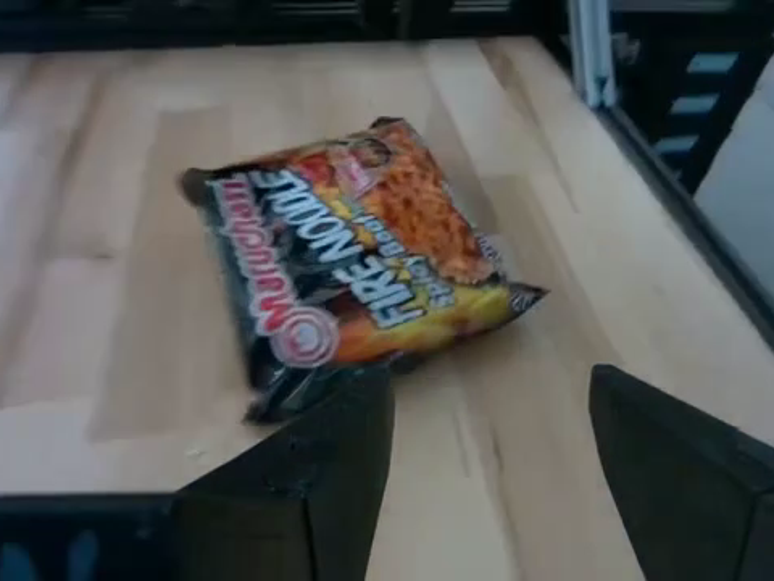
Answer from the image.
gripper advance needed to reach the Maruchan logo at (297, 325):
8 cm
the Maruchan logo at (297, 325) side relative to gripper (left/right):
left
